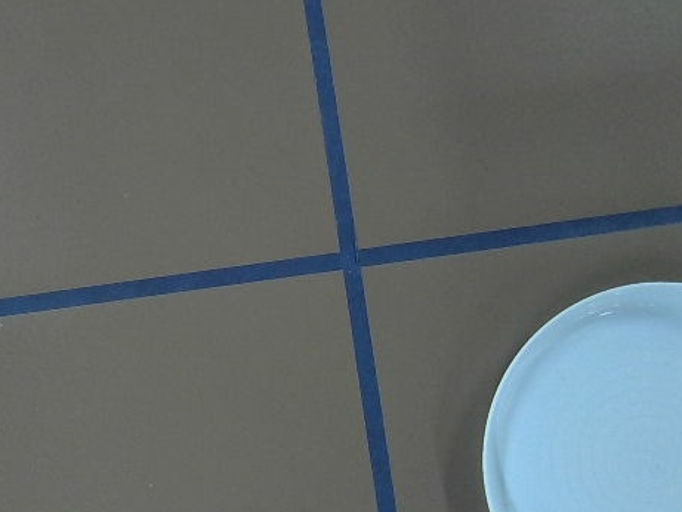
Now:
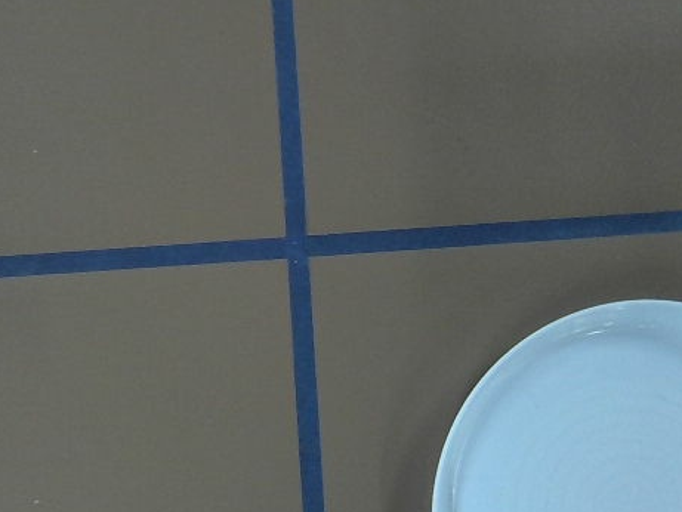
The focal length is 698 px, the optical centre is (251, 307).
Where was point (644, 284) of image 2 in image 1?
[645, 270]
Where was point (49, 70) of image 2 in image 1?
[133, 128]
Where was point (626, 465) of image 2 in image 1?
[643, 422]
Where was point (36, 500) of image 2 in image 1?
[148, 486]
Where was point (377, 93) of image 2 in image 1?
[408, 127]
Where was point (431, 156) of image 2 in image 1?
[456, 175]
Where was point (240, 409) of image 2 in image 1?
[313, 398]
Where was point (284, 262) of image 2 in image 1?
[340, 273]
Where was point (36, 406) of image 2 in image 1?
[142, 407]
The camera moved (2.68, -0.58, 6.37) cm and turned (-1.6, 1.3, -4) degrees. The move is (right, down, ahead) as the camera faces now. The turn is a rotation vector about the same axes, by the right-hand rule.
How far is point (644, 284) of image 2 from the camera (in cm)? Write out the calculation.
Match in image 1: (645, 270)
Lens distortion: small
Corrected for the turn = (645, 270) rotated by (1.6, -1.3, 4) degrees = (627, 278)
Parallax in x = 627 - 644 = -17 px
Pixels from centre = 627 - 251 = 376 px
Depth = (focal length * move right - pixels from centre * move ahead) / parallax = (698 * 2.68 - 376 * 6.37) / (-17) = (1870.64 - 2395.12) / (-17) = -524.48 / (-17) = 30.9 cm
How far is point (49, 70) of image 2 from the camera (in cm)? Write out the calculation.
Match in image 1: (133, 128)
Lens distortion: small
Corrected for the turn = (133, 128) rotated by (1.6, -1.3, 4) degrees = (129, 98)
Parallax in x = 129 - 49 = 80 px
Pixels from centre = 129 - 251 = -122 px
Depth = (focal length * move right - pixels from centre * move ahead) / parallax = (698 * 2.68 - (-122) * 6.37) / 80 = (1870.64 - (-777.14)) / 80 = 2647.78 / 80 = 33.1 cm
